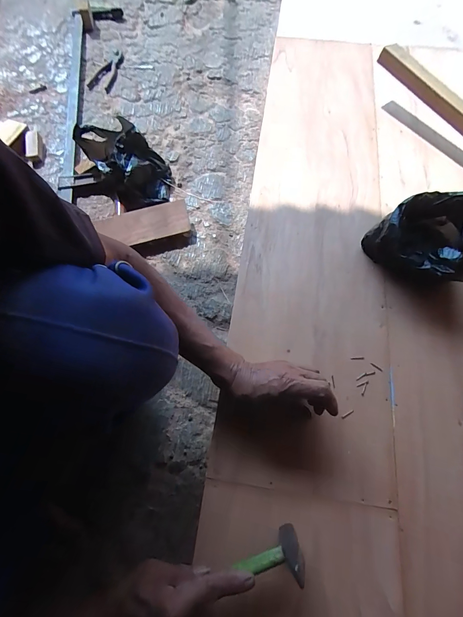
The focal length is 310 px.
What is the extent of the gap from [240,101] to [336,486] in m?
0.989

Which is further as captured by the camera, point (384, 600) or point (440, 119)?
point (440, 119)

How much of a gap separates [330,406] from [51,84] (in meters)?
1.154

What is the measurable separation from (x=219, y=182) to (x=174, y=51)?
1.897 ft

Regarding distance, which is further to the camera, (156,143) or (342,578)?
(156,143)

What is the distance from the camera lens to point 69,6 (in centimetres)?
105.0

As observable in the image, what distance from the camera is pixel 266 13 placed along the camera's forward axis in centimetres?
105.9

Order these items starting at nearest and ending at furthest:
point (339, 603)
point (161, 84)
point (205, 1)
point (339, 603), point (161, 84), point (205, 1)

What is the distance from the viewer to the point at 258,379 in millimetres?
397

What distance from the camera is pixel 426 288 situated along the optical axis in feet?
1.658

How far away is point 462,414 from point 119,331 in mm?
501

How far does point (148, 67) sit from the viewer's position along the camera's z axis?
0.954 meters

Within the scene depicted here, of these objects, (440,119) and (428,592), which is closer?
(428,592)

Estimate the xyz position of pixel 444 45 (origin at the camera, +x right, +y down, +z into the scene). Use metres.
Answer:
(0.577, -0.712, 0.827)

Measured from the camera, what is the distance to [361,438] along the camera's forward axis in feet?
1.428

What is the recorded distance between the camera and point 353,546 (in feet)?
1.255

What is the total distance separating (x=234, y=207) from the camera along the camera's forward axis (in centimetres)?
73.4

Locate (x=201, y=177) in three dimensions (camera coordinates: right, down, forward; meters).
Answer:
(-0.076, -0.336, 0.781)

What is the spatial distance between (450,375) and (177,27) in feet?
4.281

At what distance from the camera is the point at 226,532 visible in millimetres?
426

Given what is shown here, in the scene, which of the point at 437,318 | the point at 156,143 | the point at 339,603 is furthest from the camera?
the point at 156,143

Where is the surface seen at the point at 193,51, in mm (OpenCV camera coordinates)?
(-125, -837, 993)

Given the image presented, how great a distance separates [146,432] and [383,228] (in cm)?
53.2
